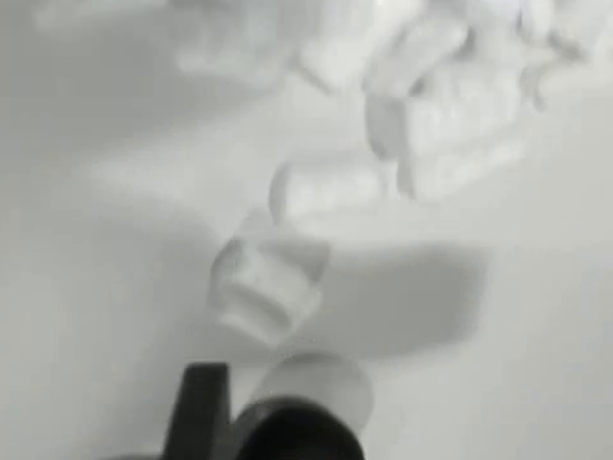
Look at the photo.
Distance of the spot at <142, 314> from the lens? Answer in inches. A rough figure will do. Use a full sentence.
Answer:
The distance from the camera to the spot at <142, 314> is 10 inches.
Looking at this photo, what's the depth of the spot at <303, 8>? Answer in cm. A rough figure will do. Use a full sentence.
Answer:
The spot at <303, 8> lies at roughly 23 centimetres from the camera.
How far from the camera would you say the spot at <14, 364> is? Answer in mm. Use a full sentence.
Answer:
The spot at <14, 364> is at a depth of 268 millimetres.
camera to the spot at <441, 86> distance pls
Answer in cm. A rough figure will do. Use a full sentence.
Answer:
The spot at <441, 86> appears at a camera distance of 24 centimetres.
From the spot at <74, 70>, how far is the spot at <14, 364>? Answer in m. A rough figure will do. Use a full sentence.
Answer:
The estimated distance from the spot at <14, 364> to the spot at <74, 70> is 0.09 metres.
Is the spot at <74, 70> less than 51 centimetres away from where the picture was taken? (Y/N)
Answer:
Y
